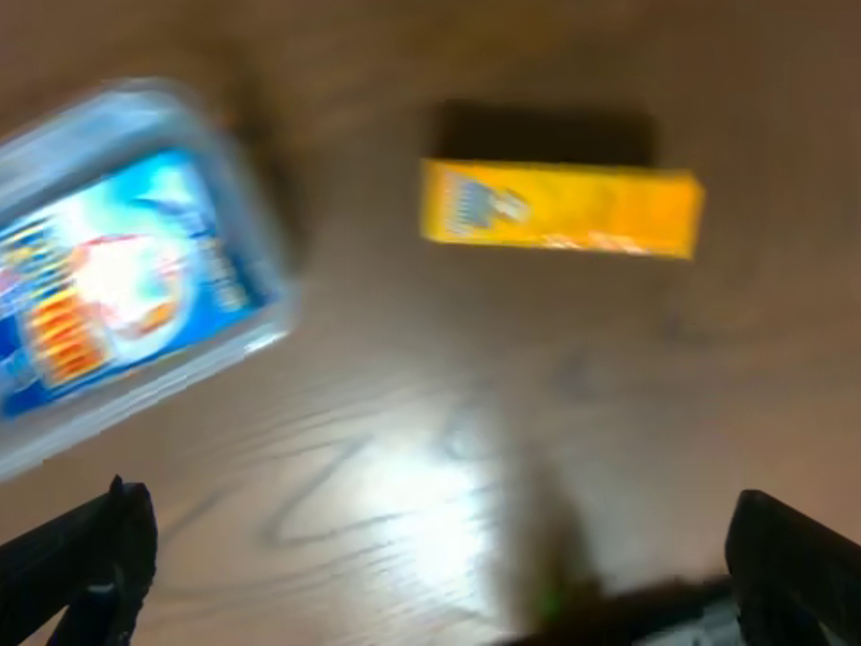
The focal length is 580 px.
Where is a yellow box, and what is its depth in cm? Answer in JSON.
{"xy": [499, 203], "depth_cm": 30.2}
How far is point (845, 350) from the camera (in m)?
0.382
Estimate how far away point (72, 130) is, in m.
0.346
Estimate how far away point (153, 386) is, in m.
0.378
